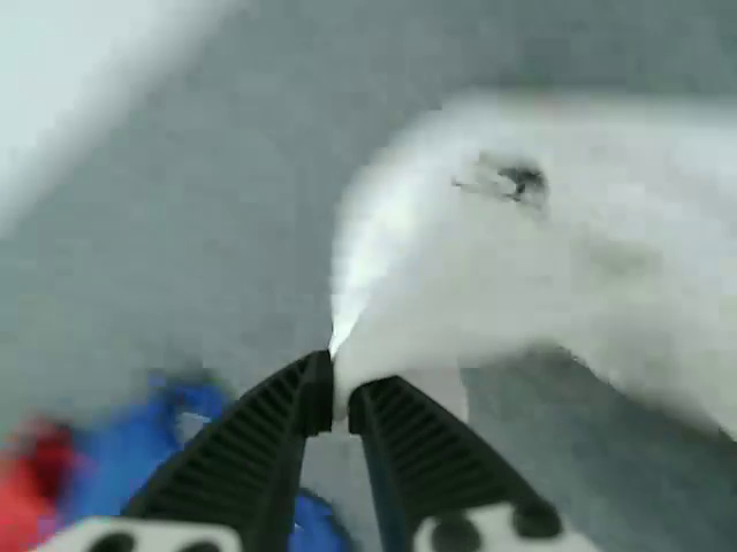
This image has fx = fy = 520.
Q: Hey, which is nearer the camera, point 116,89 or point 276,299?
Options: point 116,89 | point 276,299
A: point 276,299
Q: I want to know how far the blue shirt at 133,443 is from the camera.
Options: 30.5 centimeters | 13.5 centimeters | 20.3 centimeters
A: 30.5 centimeters
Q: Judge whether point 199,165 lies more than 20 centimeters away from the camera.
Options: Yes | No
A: Yes
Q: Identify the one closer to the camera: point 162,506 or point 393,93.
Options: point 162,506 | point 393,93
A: point 162,506
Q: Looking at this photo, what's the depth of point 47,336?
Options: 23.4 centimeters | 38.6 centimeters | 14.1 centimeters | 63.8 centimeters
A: 38.6 centimeters
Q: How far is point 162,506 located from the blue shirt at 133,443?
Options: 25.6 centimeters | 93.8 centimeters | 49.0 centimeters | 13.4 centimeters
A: 25.6 centimeters
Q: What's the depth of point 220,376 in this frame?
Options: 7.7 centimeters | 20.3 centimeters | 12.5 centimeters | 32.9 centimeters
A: 32.9 centimeters
